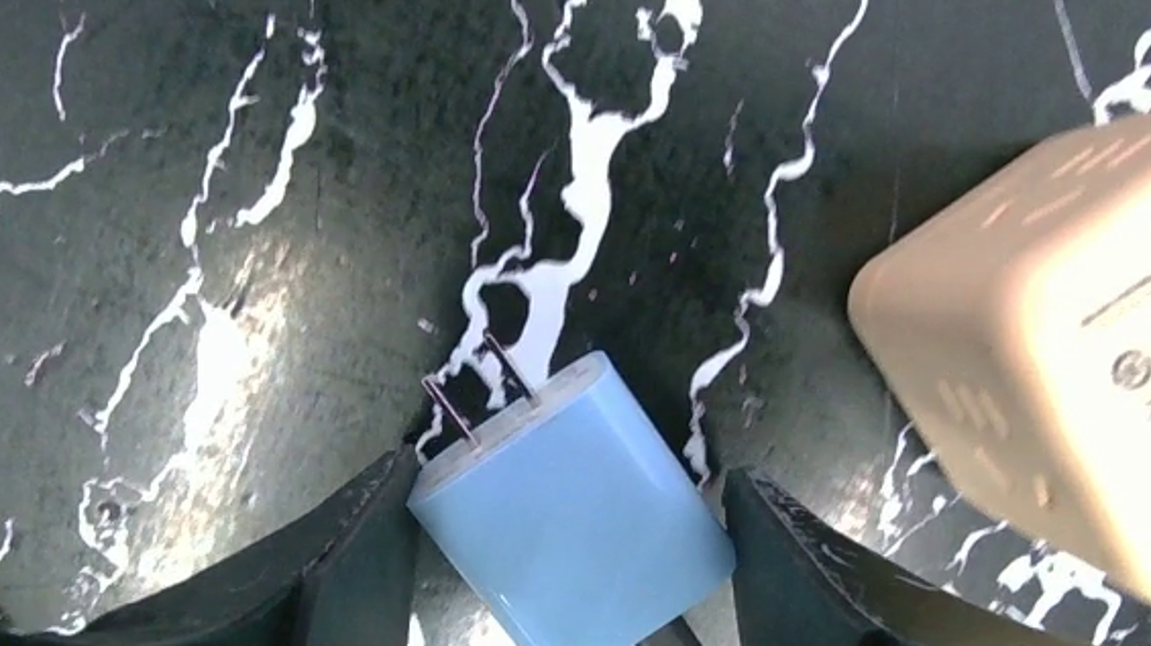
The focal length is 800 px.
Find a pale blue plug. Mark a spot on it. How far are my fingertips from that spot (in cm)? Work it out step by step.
Where the fingertips would meet: pixel (581, 486), depth: about 14.9 cm
Pale blue plug: pixel (569, 516), depth: about 12.5 cm
Ahead = object depth - fingertip depth = 12.5 - 14.9 = -2.4 cm
Right of the fingertips: about -0.2 cm
Down from the fingertips: about 0.2 cm
Total distance = sqrt(ahead^2 + right^2 + down^2) = sqrt((-2.4)^2 + (-0.2)^2 + 0.2^2) = 2.4 cm
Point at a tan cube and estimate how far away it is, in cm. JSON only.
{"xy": [1052, 323], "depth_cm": 9.8}
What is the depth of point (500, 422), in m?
0.14
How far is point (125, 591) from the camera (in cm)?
15.3
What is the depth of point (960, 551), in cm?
16.9
